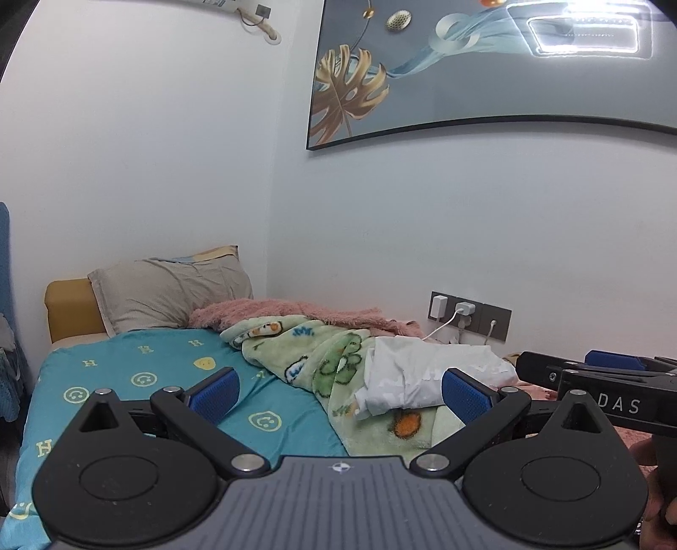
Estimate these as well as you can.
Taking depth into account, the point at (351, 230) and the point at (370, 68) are 67.9 cm apart.
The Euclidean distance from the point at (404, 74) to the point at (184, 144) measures 100.2 cm.
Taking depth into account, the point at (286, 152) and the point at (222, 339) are 96.1 cm apart.
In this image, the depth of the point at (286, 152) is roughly 144.8 cm.
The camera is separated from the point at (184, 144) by 120.5 cm.
